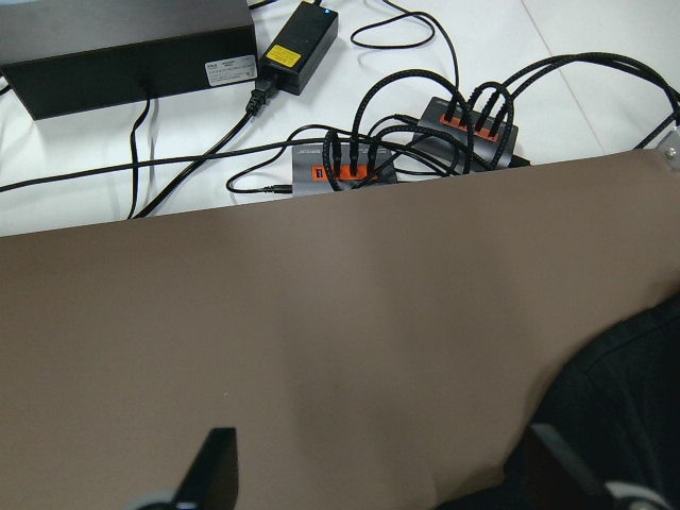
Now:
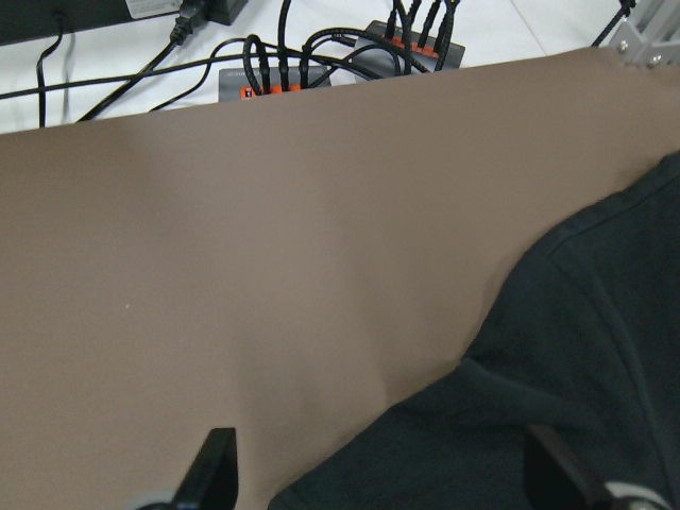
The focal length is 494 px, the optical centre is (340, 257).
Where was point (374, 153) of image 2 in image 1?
[432, 254]
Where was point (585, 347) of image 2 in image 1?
[612, 463]
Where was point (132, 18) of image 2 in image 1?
[210, 86]
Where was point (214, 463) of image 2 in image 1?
on the gripper
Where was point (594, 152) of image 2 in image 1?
[636, 263]
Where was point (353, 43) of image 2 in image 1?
[415, 130]
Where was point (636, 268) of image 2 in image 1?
[665, 387]
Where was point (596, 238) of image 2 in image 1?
[631, 355]
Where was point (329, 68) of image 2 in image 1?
[394, 153]
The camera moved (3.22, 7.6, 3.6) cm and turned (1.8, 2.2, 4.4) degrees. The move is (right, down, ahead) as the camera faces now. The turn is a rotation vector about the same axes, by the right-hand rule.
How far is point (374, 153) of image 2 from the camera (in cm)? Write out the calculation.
Match in image 1: (432, 254)
Lens distortion: small
Without the rotation = (432, 254) rotated by (-1.8, -2.2, -4.4) degrees = (413, 263)
Disparity in y = 263 - 153 = 110 px
Pixels from centre = 263 - 257 = 6 px
Depth = (focal length · move down - pixels from centre · move ahead) / disparity = (494 · 7.6 - 6 · 3.6) / 110 = (3754.4 - 21.6) / 110 = 3732.8 / 110 = 33.9 cm
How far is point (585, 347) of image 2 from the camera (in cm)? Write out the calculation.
Match in image 1: (612, 463)
Lens distortion: small
Without the rotation = (612, 463) rotated by (-1.8, -2.2, -4.4) degrees = (606, 456)
Disparity in y = 456 - 347 = 109 px
Pixels from centre = 456 - 257 = 199 px
Depth = (focal length · move down - pixels from centre · move ahead) / disparity = (494 · 7.6 - 199 · 3.6) / 109 = (3754.4 - 716.4) / 109 = 3038 / 109 = 27.9 cm
